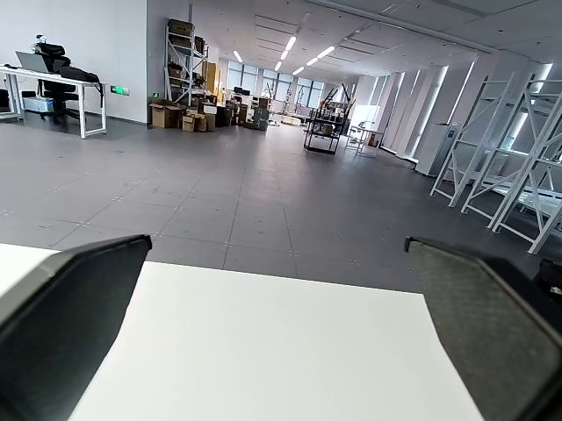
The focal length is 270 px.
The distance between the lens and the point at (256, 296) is 423 mm.
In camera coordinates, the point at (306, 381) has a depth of 312 mm.
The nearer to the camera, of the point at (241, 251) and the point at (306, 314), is the point at (306, 314).
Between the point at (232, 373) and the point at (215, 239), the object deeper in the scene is the point at (215, 239).
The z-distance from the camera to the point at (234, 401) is 277 mm.
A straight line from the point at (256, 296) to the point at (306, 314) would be 82 mm long.
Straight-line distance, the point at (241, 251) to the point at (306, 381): 1422 mm.
